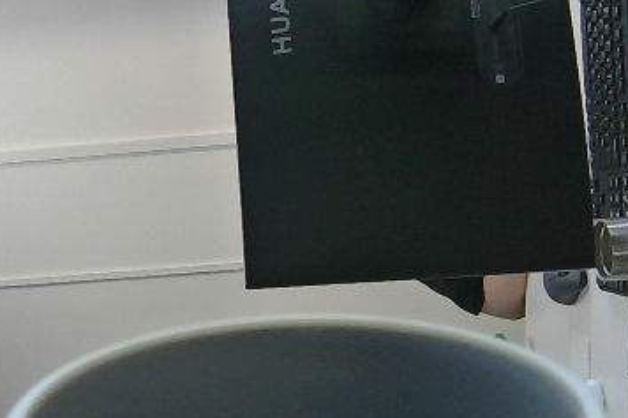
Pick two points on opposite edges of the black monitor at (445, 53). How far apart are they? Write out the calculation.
Actual size ≈ 30.9 cm
Opposite edges: (234, 67), (572, 45)
Size in the image = √((572 − 234)² + (67 − 45)²) = 339 px
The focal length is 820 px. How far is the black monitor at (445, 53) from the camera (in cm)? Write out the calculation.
Depth = focal length × actual size ÷ size in the image = 820 × 30.9 ÷ 339 = 74.7 cm
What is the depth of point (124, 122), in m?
2.649
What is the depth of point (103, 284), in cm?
278.7
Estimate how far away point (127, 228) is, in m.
2.734
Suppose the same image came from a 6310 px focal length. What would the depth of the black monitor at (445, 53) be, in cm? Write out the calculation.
Depth = focal length × actual size ÷ size in the image = 6310 × 30.9 ÷ 339 = 575.2 cm
